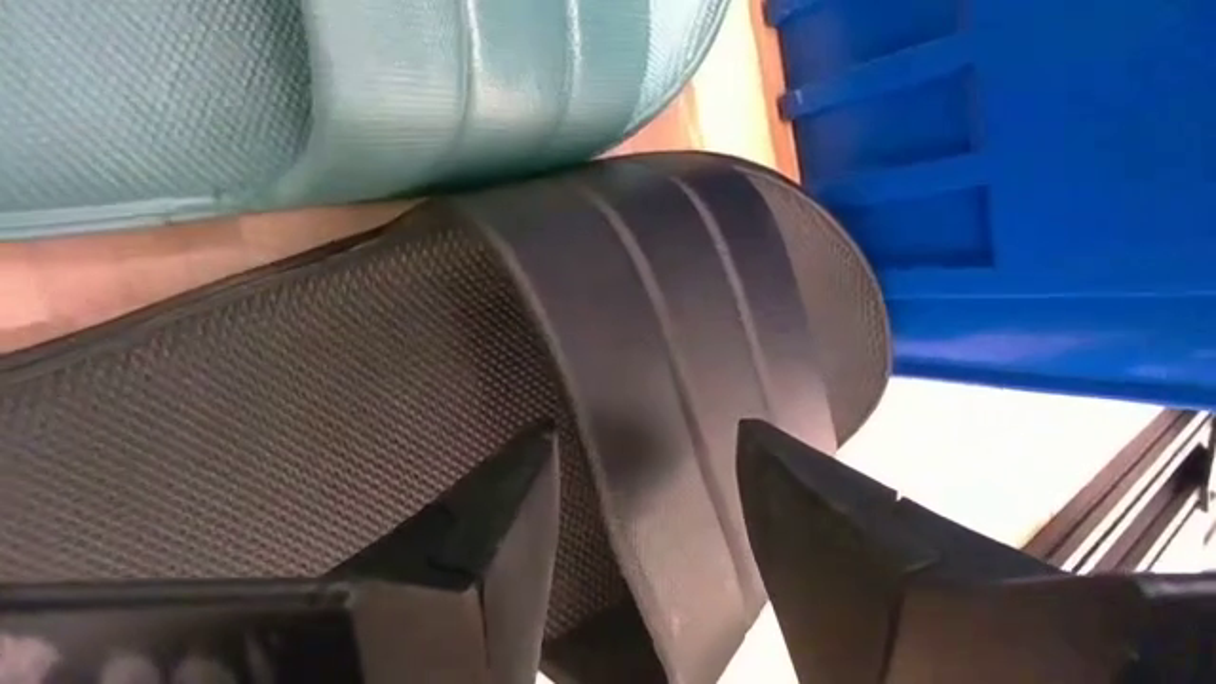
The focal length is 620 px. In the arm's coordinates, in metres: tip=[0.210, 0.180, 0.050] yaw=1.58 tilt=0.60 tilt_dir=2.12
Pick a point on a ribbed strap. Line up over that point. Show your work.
Ribbed strap: at (654, 361)
Going straight down, the gripper lands at: (654, 443)
Gap right in the image ≈ 0.002 m
Gap up in the image ≈ 0.015 m
Image right, in the arm's axes = (cos(yaw), sin(yaw)) = (cos(1.58), sin(1.58)) = (-0.009, 1.000)
Image up, in the arm's axes = (-sin(yaw), cos(yaw)) = (-1.000, -0.009)
Move = gap right × image right + gap up × image up = 0.002 × (-0.009, 1.000) + 0.015 × (-1.000, -0.009) = (-0.015, 0.002) m
Target = tip + move = (0.210, 0.180) + (-0.015, 0.002) = (0.195, 0.182) m
Length of the move = √((-0.015)² + 0.002²) = 0.015 m
Lined up before the move (within 0.02 m)? 0.015 < 0.02, so yes
